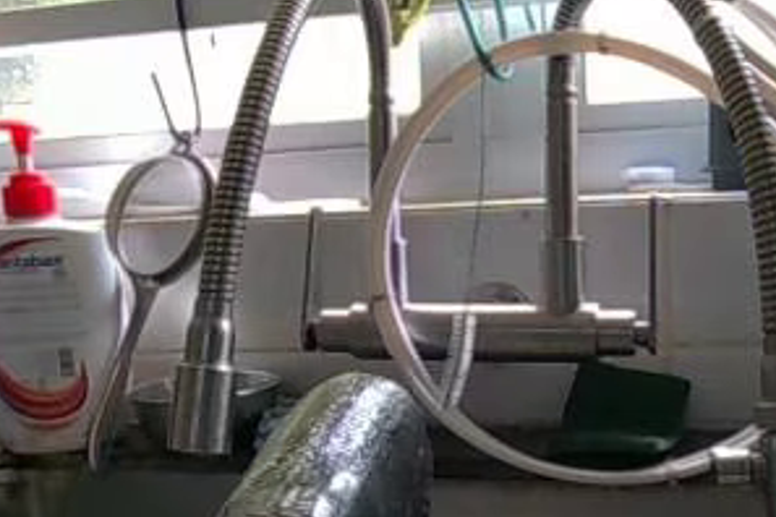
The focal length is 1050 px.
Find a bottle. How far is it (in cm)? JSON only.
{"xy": [45, 291], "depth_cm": 59.8}
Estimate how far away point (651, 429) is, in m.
0.556
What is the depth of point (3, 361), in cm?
60.4
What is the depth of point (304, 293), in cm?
60.7
